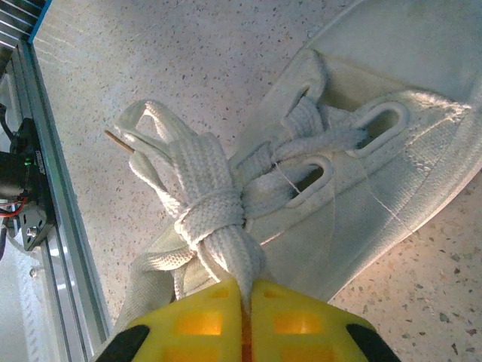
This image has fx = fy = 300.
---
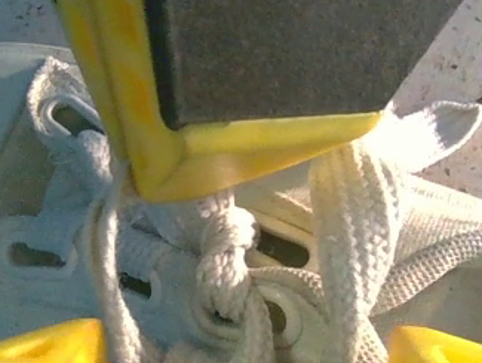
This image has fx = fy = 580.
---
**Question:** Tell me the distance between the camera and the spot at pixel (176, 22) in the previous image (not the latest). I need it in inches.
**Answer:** It's about 11 inches away.

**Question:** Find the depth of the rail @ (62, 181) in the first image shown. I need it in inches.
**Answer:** The rail @ (62, 181) in the first image shown sits about 14 inches away.

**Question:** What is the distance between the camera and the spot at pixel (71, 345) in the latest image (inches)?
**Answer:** It's 3 inches away.

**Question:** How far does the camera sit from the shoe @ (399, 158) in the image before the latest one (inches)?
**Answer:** Roughly 4 inches.

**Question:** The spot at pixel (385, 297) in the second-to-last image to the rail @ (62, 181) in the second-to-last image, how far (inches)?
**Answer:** The distance is about 15 inches.

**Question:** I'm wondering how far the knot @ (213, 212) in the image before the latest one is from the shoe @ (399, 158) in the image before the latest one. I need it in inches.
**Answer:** Approximately 3 inches.

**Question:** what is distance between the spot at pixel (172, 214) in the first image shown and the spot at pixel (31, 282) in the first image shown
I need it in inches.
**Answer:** I get 15 inches.

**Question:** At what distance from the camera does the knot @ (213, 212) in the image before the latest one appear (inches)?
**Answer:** Estimated at 4 inches.

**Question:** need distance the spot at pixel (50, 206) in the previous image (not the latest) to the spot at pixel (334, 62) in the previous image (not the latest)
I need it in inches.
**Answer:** Around 15 inches, point to point.

